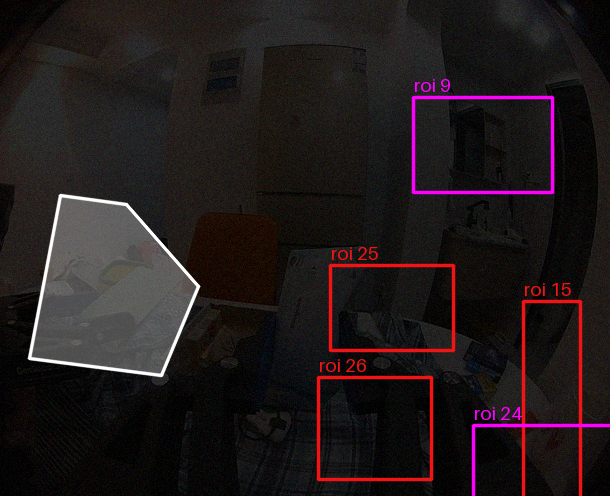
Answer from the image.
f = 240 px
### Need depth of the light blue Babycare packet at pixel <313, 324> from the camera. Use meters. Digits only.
0.100

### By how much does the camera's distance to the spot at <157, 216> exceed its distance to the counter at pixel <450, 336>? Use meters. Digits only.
2.531

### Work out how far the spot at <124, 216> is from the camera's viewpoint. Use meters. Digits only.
2.366

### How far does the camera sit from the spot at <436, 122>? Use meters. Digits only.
0.956

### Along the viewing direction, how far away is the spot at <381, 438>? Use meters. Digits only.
0.045

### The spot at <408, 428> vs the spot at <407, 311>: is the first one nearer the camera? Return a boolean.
true

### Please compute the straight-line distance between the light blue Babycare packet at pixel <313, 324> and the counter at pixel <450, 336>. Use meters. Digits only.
0.476

